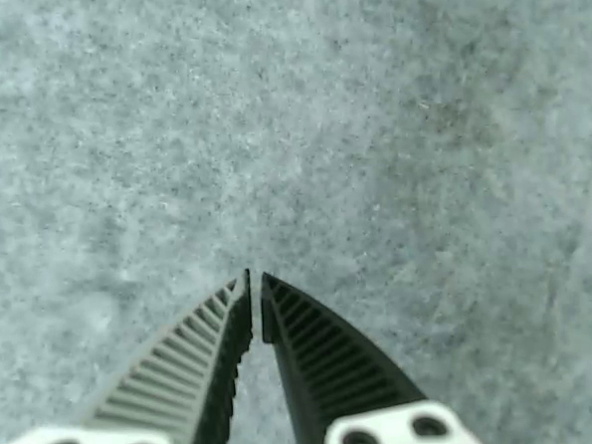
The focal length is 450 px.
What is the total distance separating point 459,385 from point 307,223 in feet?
0.23

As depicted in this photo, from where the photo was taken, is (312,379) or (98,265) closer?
(312,379)

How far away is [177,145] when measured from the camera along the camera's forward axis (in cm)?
13.5

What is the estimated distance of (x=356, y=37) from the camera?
0.451 ft

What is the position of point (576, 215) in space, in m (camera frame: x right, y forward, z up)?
(0.090, 0.143, 0.002)

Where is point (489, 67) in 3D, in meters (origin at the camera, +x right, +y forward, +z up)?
(0.060, 0.140, 0.048)

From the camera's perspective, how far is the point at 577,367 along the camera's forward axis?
14.5cm

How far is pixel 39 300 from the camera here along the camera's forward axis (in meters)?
0.14

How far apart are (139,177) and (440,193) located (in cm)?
9.2

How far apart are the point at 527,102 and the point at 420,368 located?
0.297 ft

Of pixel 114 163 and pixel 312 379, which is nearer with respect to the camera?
pixel 312 379

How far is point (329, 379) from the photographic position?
0.09m

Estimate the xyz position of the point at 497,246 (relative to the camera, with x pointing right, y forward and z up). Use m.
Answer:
(0.064, 0.142, -0.008)

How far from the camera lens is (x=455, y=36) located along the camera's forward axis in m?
0.14

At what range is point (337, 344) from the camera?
0.317 feet

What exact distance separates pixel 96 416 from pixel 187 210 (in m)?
0.07

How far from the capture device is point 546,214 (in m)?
0.14

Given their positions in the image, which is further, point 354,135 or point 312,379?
point 354,135

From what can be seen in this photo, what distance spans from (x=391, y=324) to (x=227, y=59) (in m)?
0.10

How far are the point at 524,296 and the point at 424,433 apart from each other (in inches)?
3.45

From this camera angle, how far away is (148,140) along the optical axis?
13.5 cm
